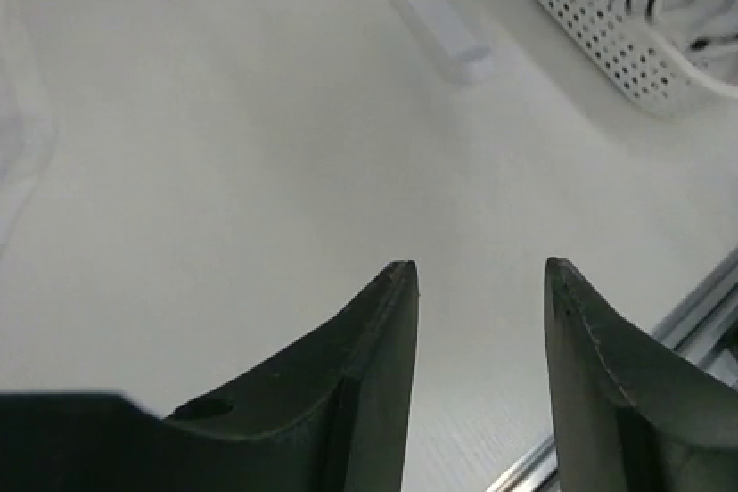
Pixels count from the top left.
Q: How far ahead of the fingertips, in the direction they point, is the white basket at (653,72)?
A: 321 mm in the pointing direction.
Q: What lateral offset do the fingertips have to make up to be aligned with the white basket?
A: Looks like 130 mm to the right.
